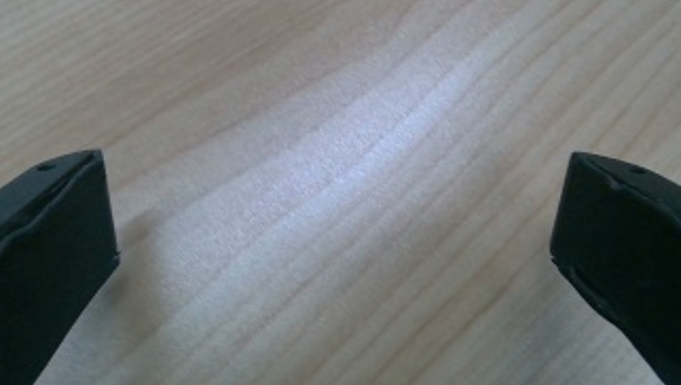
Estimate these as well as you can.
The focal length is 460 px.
Tell me how far into the scene point column 77, row 75 sits, measured from the camera. Give it in cm. A rough figure will do.
11 centimetres
For point column 341, row 77 and point column 163, row 240, how much farther from the camera is the first (cm)? A rough figure will do.
2 centimetres
What is the depth value of point column 572, row 356 (cm)? A rough figure will do.
10 centimetres
